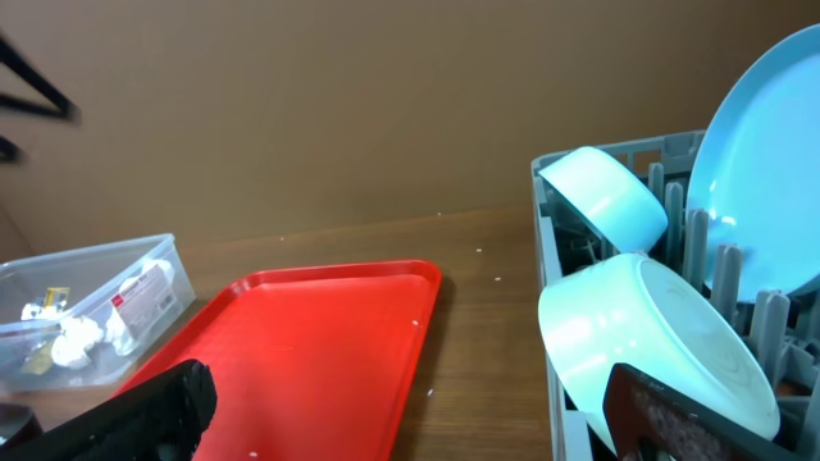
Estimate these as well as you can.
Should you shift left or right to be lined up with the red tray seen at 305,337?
Should be left.
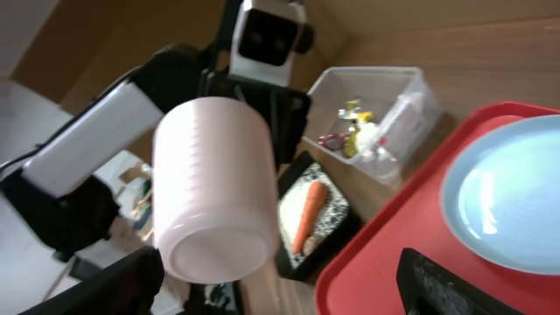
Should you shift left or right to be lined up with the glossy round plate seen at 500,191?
Should be right.
